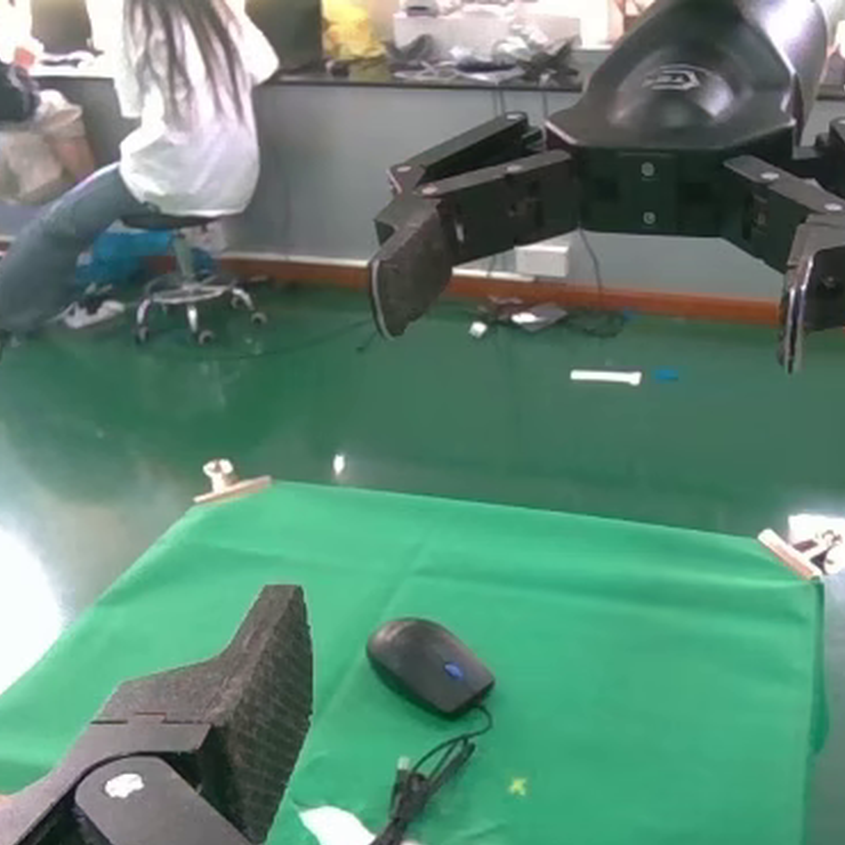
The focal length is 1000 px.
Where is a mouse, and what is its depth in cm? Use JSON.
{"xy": [430, 665], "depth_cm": 71.6}
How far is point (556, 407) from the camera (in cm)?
264.5
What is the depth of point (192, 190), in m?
2.83
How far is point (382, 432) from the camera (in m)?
2.54
